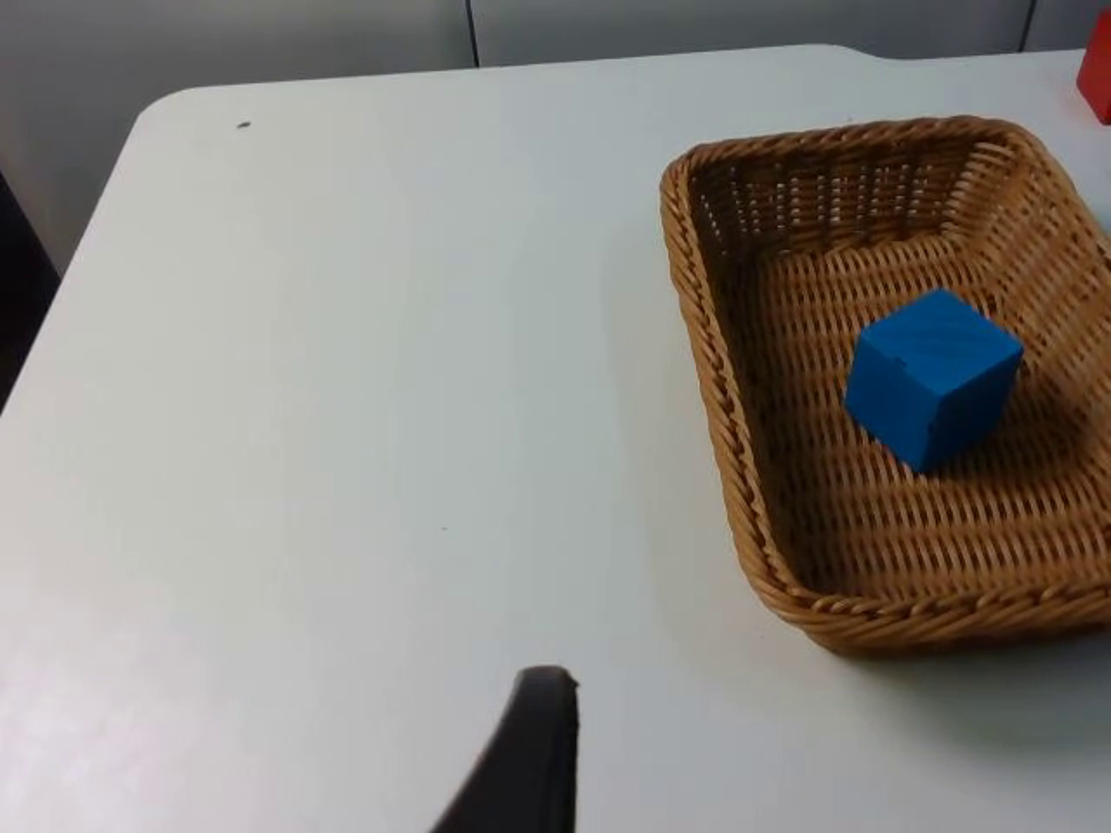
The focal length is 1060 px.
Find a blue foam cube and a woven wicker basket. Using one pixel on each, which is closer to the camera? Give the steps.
Blue foam cube: at (931, 377), depth: about 45.1 cm
Woven wicker basket: at (801, 235), depth: about 59.0 cm
Compare the depths: 45.1 < 59.0
Answer: blue foam cube
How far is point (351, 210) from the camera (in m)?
0.668
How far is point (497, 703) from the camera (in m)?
0.436
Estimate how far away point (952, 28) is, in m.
0.789
